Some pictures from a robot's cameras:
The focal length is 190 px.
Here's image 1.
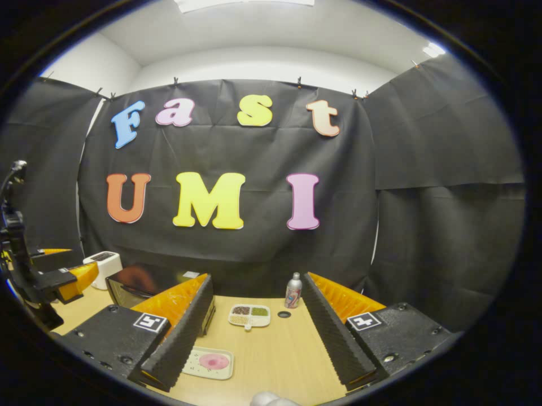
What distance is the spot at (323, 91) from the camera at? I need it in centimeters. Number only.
96.0
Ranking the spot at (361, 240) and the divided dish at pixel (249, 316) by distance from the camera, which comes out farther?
spot at (361, 240)
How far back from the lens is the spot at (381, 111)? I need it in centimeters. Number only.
78.5
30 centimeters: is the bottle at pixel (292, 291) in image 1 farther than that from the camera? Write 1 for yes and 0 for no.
1
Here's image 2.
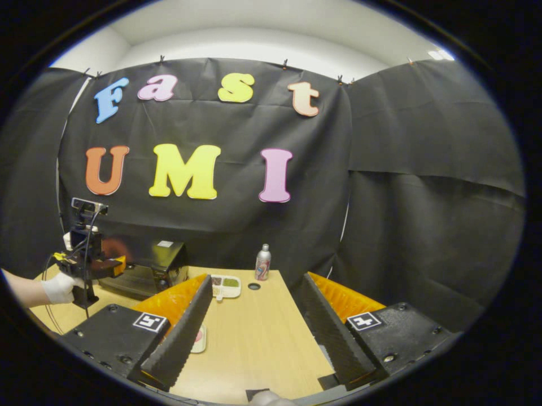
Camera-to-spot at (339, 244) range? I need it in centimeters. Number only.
97.6
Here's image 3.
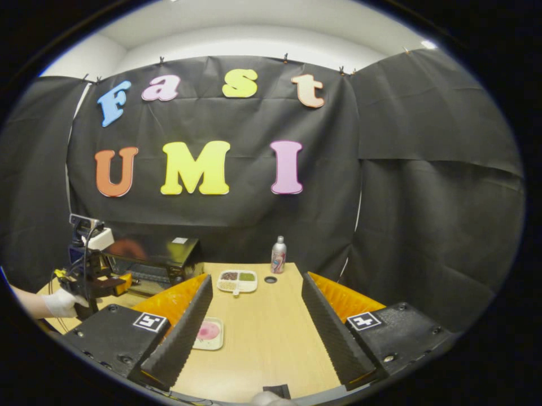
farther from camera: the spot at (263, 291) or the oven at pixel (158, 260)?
spot at (263, 291)
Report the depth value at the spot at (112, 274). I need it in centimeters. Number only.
40.6
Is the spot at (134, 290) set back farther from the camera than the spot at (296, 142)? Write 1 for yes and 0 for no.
0
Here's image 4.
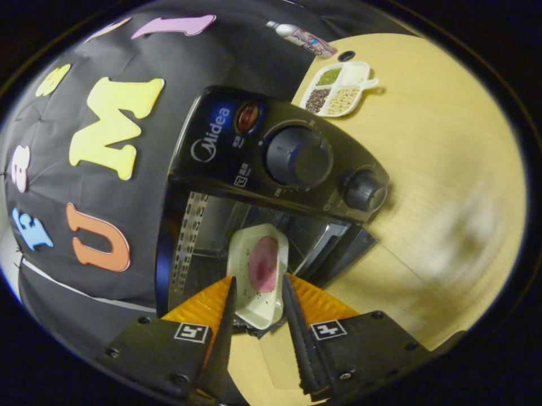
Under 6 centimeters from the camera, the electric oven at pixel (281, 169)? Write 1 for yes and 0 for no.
0
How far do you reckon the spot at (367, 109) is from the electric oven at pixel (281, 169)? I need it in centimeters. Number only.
23.2
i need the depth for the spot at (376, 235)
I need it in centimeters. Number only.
17.3
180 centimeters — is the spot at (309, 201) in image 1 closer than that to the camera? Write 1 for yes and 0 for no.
1
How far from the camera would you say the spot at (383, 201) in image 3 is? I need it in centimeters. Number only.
75.0
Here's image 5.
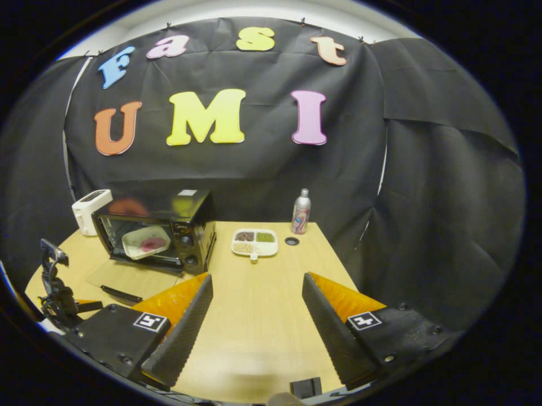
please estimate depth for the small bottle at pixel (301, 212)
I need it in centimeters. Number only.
65.9
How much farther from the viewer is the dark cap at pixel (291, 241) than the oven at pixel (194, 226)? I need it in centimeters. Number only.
24.9
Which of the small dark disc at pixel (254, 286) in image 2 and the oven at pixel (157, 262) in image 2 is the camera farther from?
small dark disc
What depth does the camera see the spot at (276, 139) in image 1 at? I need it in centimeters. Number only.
90.4
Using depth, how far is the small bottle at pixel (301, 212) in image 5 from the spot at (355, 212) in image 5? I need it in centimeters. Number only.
40.9
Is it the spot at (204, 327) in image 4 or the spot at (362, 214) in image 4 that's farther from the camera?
spot at (362, 214) in image 4
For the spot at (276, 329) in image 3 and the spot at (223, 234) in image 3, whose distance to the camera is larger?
spot at (223, 234) in image 3
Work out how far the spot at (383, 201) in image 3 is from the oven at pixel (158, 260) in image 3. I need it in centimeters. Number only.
96.5
